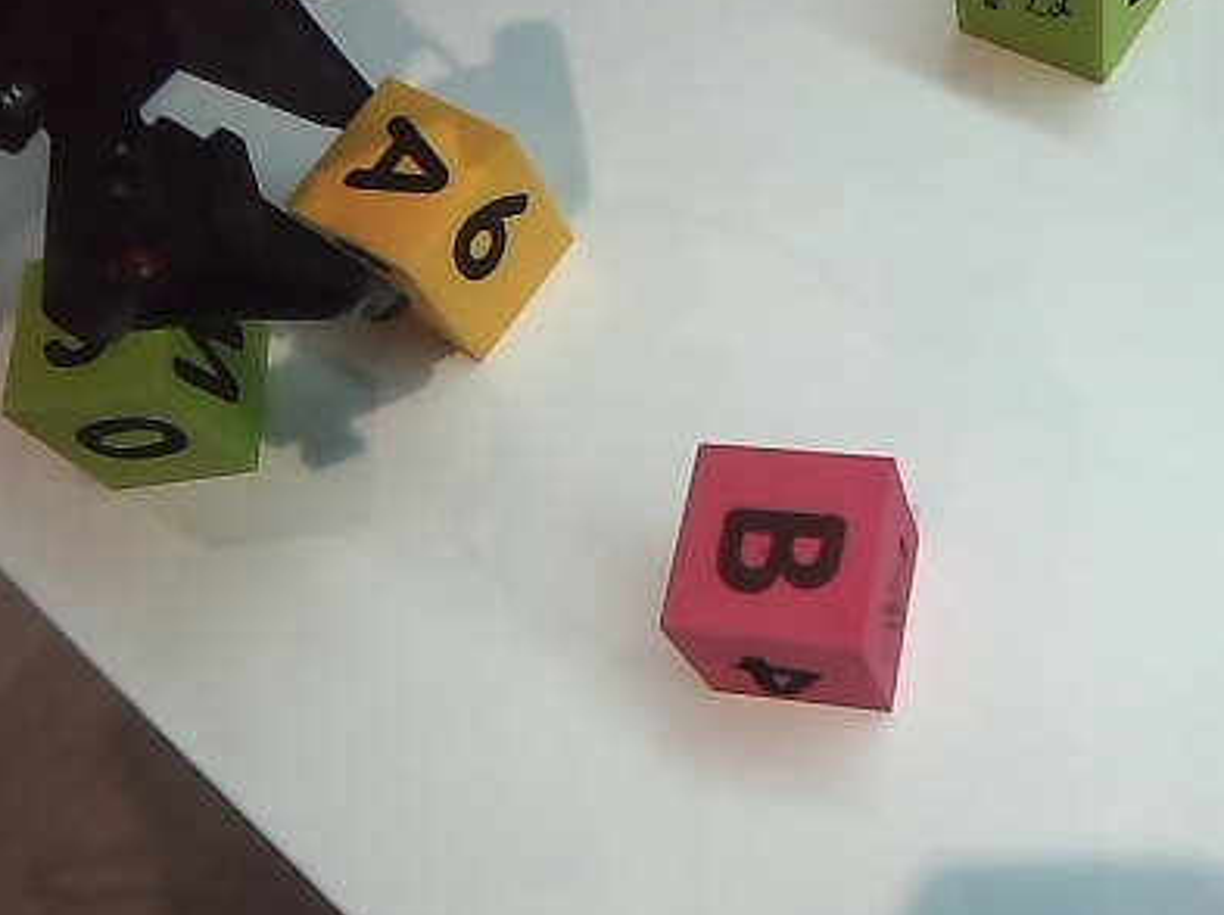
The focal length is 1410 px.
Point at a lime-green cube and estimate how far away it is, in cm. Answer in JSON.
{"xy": [154, 406], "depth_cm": 40.3}
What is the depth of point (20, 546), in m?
0.448
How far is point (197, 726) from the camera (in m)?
0.413
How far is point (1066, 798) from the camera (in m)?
0.358
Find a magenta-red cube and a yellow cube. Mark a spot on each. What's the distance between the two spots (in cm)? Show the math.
Magenta-red cube: pixel (798, 539), depth ≈ 34.1 cm
Yellow cube: pixel (425, 182), depth ≈ 40.1 cm
Offset in the image plane ≈ 14.9 cm
Depth offset = 40.1 - 34.1 = 6.0 cm
Total distance = sqrt(offset in the image plane^2 + depth offset^2) = sqrt(14.9^2 + 6.0^2) = 16.1 cm
